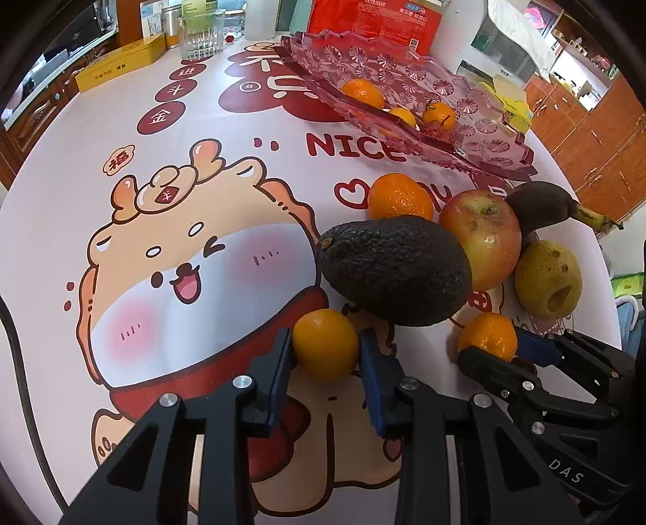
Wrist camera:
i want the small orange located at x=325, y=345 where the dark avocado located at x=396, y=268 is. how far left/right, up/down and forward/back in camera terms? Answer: 1.2in to the right, 1.3in up and 0.0in forward
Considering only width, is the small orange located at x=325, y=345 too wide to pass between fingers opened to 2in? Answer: nope
